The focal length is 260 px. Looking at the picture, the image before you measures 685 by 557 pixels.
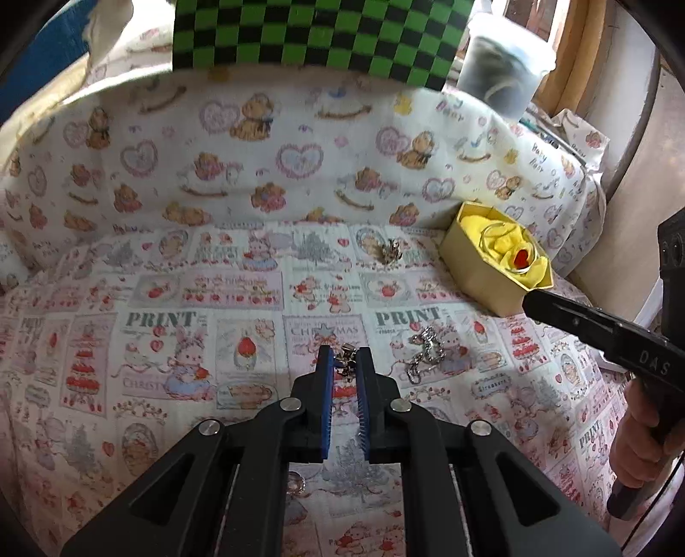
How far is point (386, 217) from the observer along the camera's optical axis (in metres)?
0.247

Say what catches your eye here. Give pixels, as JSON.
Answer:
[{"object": "chain", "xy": [422, 353]}]

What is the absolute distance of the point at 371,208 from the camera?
0.235m

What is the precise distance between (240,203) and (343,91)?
12.1 cm

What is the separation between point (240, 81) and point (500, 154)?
232mm

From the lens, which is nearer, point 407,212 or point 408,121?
point 408,121

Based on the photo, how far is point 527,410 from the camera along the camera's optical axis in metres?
0.147

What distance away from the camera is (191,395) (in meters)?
0.119

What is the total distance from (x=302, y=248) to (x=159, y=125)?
152 mm

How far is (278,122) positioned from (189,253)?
0.119 metres

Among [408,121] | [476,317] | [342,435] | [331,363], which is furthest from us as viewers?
[476,317]

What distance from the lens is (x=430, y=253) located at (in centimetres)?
23.7

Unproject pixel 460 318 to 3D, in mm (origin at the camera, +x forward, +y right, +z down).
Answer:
(194, 95, 26)

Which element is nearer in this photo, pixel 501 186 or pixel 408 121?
pixel 408 121

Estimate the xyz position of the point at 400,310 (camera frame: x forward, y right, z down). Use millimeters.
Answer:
(189, 43, 18)

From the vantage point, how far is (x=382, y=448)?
0.065 m

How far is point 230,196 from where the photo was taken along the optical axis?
0.192 meters

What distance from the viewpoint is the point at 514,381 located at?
0.164 metres
